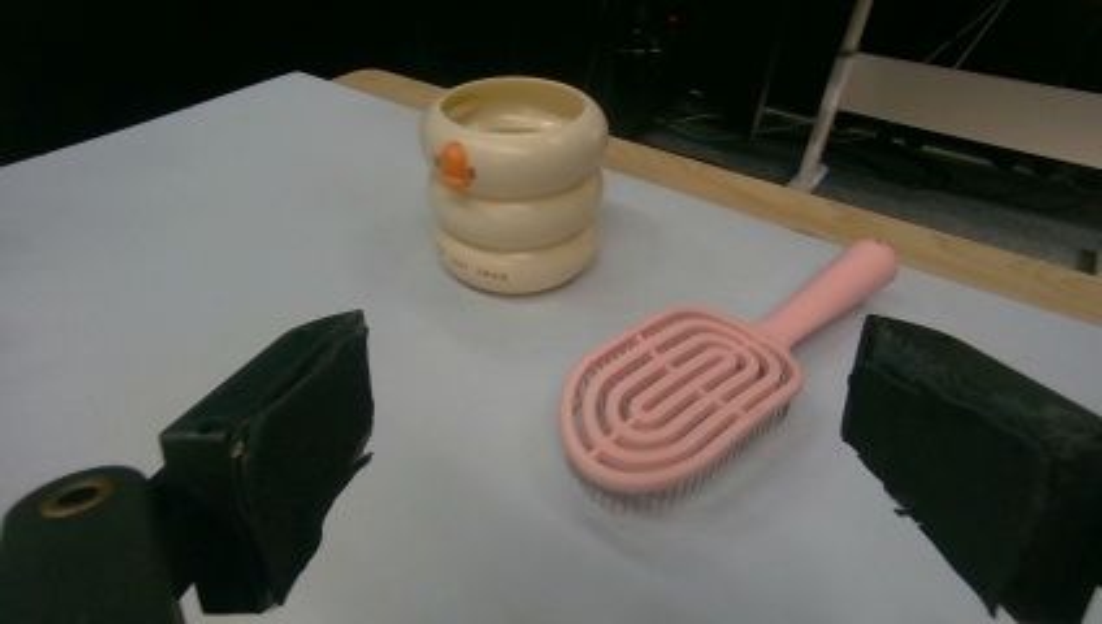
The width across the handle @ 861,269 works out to 2.4 centimetres.
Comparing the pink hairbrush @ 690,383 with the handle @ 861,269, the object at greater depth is the handle.
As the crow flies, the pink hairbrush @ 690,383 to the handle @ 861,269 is 13.6 centimetres.
